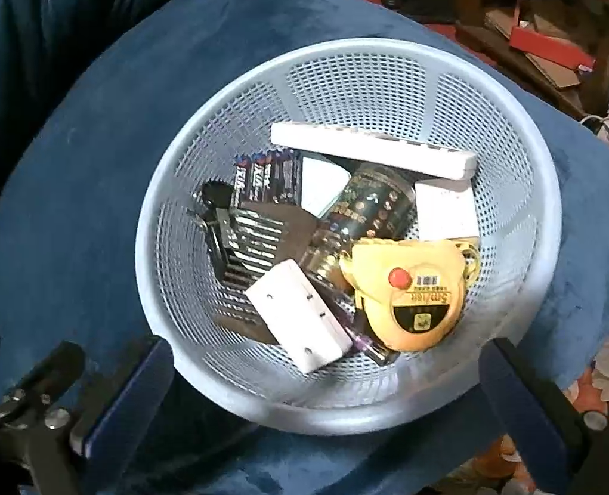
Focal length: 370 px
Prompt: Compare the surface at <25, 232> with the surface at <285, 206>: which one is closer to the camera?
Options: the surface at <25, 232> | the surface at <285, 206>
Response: the surface at <285, 206>

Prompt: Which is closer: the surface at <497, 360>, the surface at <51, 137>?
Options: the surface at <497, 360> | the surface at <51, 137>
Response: the surface at <497, 360>

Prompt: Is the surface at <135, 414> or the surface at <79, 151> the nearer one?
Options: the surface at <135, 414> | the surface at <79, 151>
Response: the surface at <135, 414>

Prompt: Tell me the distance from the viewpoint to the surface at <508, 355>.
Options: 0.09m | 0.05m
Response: 0.09m

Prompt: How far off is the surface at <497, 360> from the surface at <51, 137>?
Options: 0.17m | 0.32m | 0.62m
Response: 0.62m

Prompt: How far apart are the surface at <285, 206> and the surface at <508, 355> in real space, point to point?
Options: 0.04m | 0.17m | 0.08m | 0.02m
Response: 0.17m

